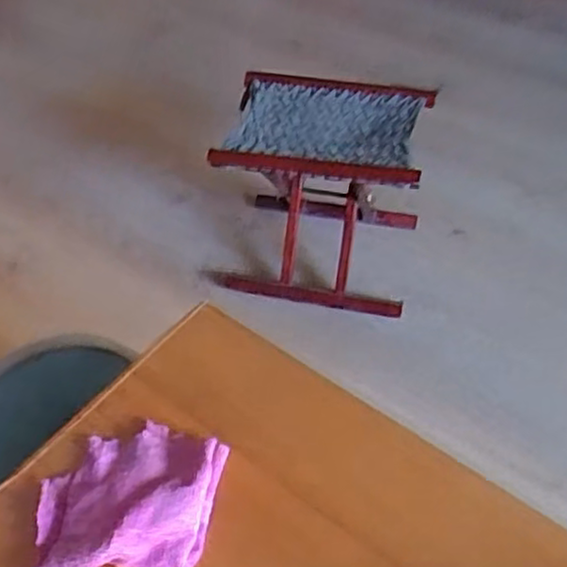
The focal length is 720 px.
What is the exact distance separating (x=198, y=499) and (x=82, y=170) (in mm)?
1131

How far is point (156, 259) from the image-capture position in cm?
129.9

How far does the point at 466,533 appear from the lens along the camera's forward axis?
535mm

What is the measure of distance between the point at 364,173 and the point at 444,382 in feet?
1.207

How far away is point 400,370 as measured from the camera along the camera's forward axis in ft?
3.863

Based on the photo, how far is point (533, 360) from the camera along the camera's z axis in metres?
1.205

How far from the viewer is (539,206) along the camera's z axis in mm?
1397

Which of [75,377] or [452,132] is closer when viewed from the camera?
[75,377]

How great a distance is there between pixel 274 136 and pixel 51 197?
58.4 cm

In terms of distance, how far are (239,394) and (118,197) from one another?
0.971 meters

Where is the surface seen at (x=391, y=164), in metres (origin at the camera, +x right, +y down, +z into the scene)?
(0.158, -0.174, 1.051)

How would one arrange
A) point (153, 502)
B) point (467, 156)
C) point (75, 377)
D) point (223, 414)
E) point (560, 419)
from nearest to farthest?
point (153, 502)
point (223, 414)
point (75, 377)
point (560, 419)
point (467, 156)

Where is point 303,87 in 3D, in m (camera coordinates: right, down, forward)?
(0.032, -0.314, 1.152)

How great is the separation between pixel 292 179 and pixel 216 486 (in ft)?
2.600

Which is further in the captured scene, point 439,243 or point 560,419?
point 439,243

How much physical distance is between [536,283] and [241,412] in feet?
2.781

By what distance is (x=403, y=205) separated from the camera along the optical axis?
1.375m

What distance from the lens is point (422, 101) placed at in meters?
1.126

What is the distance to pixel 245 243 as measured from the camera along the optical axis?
144.1cm

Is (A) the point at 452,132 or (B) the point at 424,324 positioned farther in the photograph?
(A) the point at 452,132

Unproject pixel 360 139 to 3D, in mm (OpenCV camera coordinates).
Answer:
(117, -219, 1094)

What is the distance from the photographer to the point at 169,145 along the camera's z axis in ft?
5.011

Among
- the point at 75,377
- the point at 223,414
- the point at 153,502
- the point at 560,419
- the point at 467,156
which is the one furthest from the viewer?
the point at 467,156
